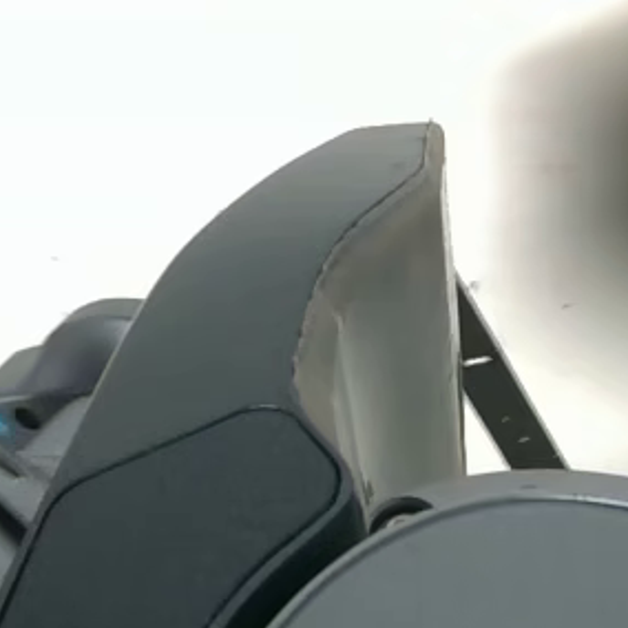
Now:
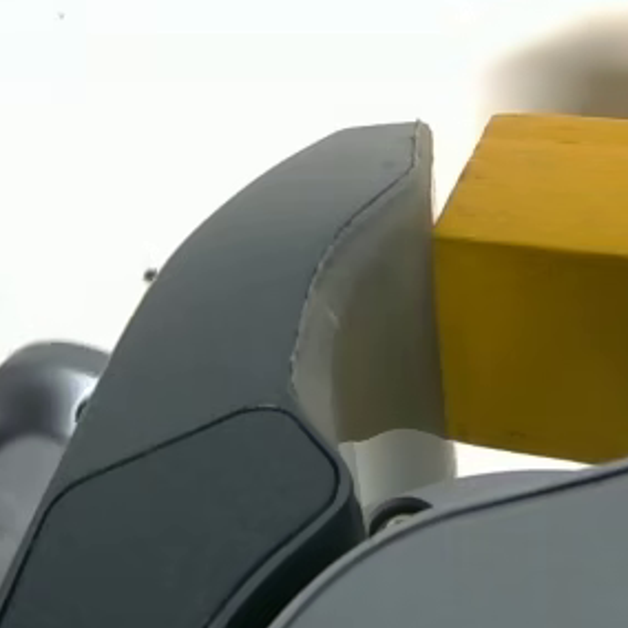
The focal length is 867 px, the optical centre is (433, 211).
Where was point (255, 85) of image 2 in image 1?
out of view
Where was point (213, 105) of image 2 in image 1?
[314, 21]
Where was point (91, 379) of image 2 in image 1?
hidden
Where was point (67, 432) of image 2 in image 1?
hidden
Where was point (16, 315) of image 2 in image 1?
[75, 272]
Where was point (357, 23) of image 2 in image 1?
out of view
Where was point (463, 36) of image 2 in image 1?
out of view
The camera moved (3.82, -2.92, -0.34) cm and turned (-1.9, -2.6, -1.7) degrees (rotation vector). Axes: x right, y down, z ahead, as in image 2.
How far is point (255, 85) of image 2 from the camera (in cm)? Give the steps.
Match in image 1: out of view, so can't triangulate
Depth ≈ 21.7 cm
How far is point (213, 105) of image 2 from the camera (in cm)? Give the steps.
Match in image 1: (314, 21)
Lens distortion: small
Without the rotation = (314, 21) rotated by (1.9, 2.6, 1.7) degrees = (359, -11)
Parallax in x = 359 − 213 = 146 px
Pixels from centre = 359 − 433 = -74 px
Depth = (focal length × move right − pixels from centre × move ahead) / parallax = (867 × 3.82 − (-74) × (-0.34)) / 146 = (3311.94 − 25.16) / 146 = 3286.78 / 146 = 22.5 cm
